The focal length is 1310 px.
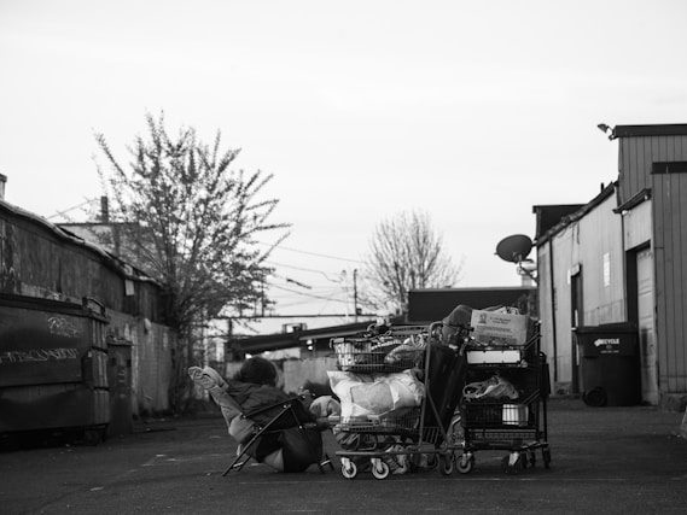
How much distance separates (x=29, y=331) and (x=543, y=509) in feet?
31.3

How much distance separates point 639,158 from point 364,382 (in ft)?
54.9

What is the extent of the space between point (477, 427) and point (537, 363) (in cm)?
80

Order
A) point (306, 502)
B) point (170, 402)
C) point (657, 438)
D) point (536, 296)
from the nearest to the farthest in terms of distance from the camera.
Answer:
1. point (306, 502)
2. point (657, 438)
3. point (170, 402)
4. point (536, 296)

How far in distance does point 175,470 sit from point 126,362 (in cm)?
874

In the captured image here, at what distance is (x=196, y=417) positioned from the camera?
97.0ft

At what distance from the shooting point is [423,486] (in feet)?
33.7

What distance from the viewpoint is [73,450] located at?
54.6ft

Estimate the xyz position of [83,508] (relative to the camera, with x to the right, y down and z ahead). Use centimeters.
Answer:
(-188, 182, 950)

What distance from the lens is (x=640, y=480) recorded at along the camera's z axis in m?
10.4

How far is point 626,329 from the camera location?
2461cm

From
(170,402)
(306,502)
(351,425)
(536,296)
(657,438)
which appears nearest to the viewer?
(306,502)

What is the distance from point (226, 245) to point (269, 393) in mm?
22463

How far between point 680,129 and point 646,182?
1.26 metres

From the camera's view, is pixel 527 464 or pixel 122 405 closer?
pixel 527 464

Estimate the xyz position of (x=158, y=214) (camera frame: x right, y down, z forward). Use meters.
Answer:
(-4.80, -1.13, 34.04)

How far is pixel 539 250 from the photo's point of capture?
126 feet

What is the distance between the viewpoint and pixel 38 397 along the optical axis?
54.5 ft

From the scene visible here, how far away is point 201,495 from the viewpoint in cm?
1009

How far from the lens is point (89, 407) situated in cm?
1755

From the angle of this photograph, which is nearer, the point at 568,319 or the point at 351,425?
the point at 351,425

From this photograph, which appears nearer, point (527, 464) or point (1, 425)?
point (527, 464)

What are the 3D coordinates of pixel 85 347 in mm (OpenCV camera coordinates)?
(-3495, 1225, 17711)
